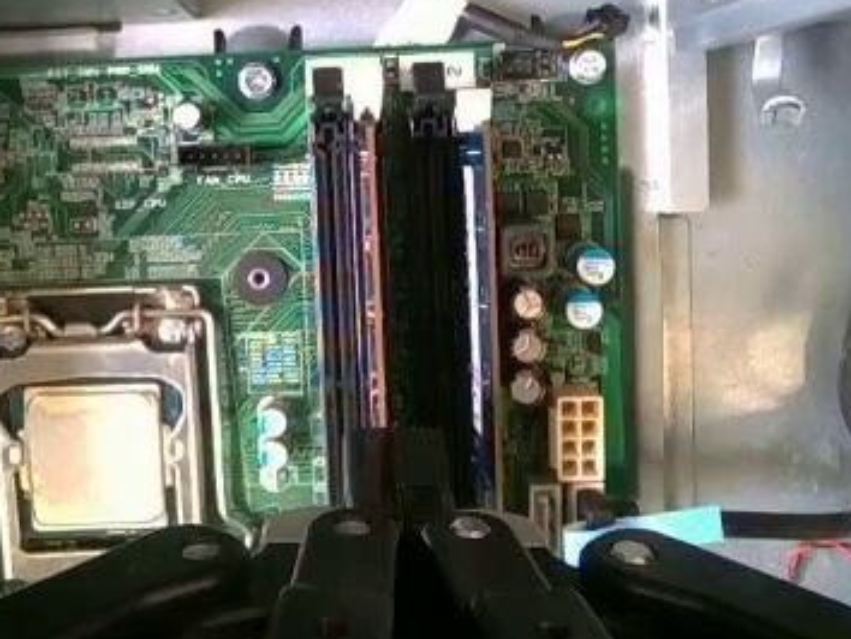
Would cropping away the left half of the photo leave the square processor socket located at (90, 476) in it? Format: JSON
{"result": "no"}
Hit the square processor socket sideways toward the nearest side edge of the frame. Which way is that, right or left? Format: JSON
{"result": "left"}
